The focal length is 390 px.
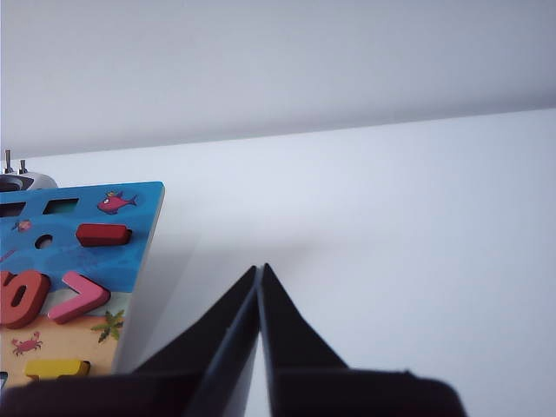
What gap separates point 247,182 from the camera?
44.9cm

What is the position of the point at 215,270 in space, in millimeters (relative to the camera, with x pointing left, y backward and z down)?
(54, -320, 52)

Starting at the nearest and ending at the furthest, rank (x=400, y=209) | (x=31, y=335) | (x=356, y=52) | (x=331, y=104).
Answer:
(x=31, y=335), (x=400, y=209), (x=356, y=52), (x=331, y=104)

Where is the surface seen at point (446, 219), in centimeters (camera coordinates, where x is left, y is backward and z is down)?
(-14.2, -34.5, 1.1)

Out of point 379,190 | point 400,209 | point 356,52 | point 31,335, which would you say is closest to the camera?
point 31,335

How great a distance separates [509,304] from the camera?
258mm

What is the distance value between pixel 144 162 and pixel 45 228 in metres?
0.256

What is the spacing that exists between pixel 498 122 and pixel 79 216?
0.484 meters

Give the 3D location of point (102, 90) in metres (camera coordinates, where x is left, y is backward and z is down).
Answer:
(0.256, -0.564, -0.165)

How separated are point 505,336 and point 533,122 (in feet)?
1.163

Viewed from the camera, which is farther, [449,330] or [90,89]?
[90,89]

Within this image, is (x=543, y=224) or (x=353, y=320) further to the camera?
(x=543, y=224)

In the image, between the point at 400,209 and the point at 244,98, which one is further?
the point at 244,98

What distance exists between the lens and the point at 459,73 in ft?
1.697

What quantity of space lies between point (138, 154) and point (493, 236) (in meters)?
0.462

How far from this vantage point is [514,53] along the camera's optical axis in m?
0.497

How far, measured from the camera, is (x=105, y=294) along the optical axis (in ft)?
0.812

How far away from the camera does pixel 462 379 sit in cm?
21.7

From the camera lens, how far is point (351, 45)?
19.94 inches

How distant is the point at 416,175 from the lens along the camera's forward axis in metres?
0.414

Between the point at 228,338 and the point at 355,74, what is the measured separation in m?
0.507

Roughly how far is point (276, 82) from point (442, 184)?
0.879 feet

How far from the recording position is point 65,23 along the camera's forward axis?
51.1 centimetres
